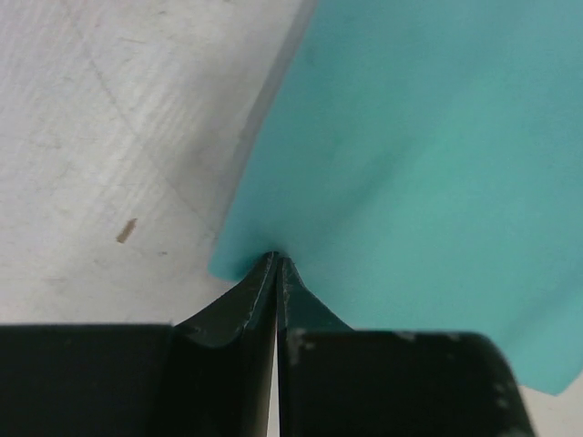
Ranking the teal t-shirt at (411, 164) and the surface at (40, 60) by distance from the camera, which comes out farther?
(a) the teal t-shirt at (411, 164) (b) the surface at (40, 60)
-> a
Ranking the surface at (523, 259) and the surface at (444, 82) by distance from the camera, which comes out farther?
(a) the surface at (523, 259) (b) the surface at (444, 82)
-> a
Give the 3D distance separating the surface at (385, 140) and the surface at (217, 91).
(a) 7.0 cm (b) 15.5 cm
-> a
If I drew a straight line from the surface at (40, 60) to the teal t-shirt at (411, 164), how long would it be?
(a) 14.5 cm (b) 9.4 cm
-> a
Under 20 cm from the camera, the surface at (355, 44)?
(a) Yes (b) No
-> a
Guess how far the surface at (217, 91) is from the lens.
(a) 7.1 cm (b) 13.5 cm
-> b
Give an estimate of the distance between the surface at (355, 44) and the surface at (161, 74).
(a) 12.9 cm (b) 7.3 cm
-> b
